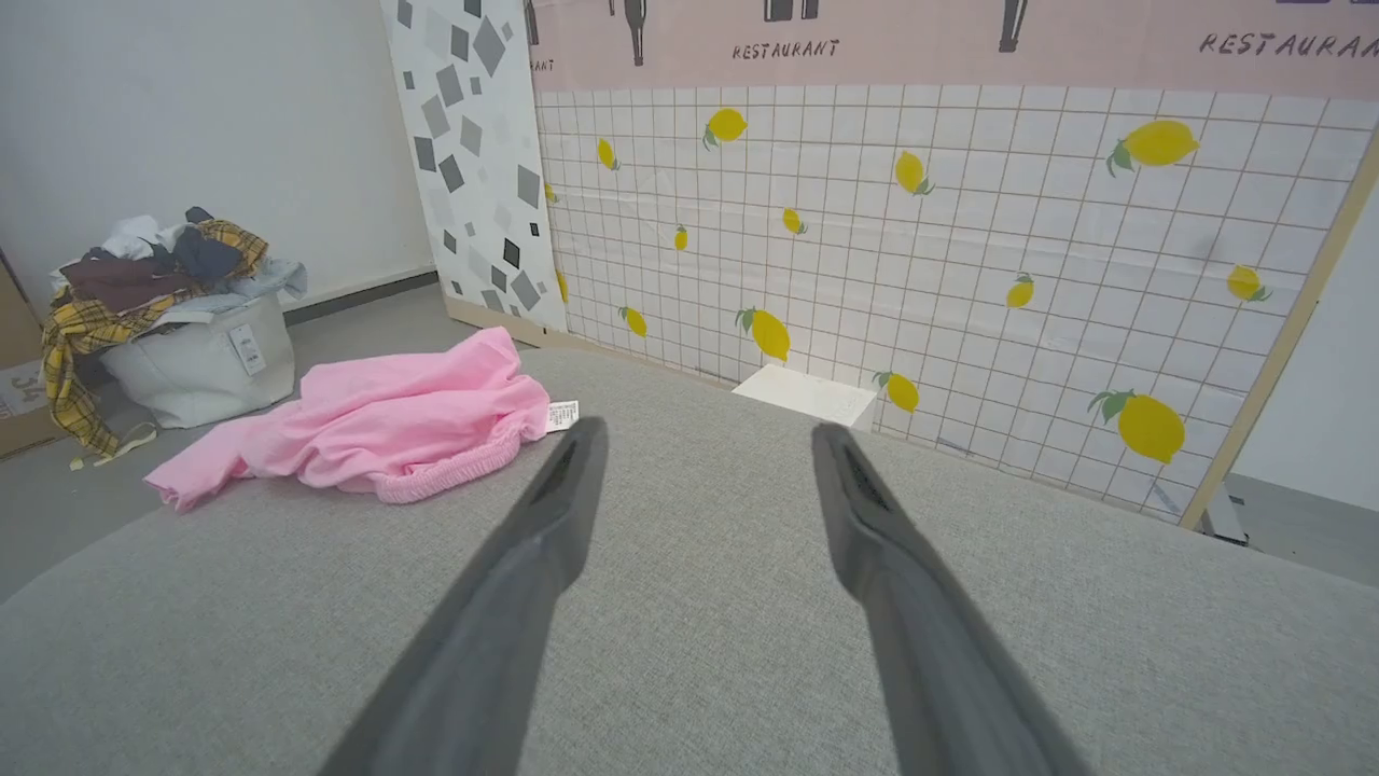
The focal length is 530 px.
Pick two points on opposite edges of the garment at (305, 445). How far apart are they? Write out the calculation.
True size ~ 30.5 cm
Edge pixels: (146, 480), (547, 394)
Apparent size = sqrt((547 - 146)**2 + (480 - 394)**2) = 410 px
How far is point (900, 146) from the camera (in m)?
0.76
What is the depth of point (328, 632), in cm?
26.9
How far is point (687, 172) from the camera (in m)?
0.97
